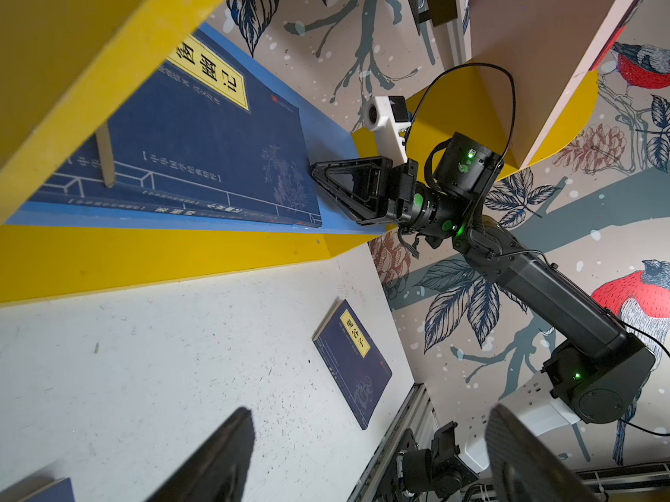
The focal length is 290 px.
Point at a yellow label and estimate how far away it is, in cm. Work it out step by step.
Pixel: (352, 327)
Edges: (343, 313), (366, 352)
Apparent span = √((366 - 343)² + (352 - 313)²) = 45 px
Actual span ≈ 9.0 cm
Distance from the camera = focal length · actual span / apparent span = 290 · 9.0 / 45 = 58.0 cm
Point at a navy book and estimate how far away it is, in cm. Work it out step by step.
Pixel: (352, 356)
Edges: (328, 314), (378, 402)
Apparent span = √((378 - 328)² + (402 - 314)²) = 101 px
Actual span ≈ 19.2 cm
Distance from the camera = focal length · actual span / apparent span = 290 · 19.2 / 101 = 55.1 cm
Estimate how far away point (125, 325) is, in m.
0.261
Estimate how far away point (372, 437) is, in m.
0.541
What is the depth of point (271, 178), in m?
0.257
